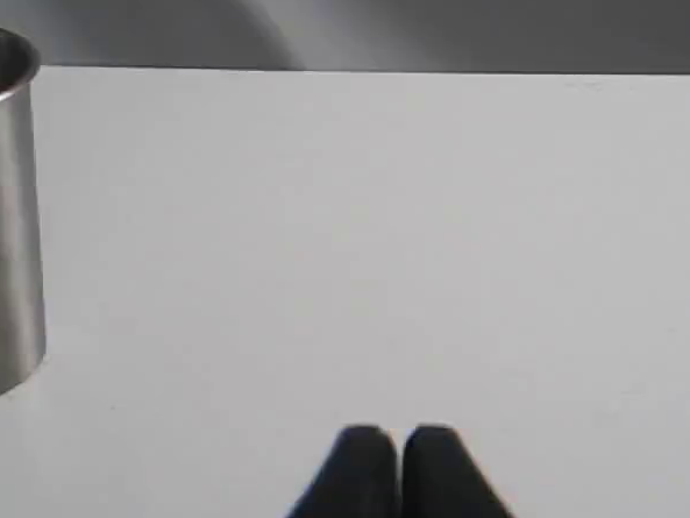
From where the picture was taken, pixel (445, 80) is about 700 mm away.
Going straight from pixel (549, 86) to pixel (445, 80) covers 71 mm.
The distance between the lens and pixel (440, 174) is 582 mm.
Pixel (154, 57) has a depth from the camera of 1056 mm.
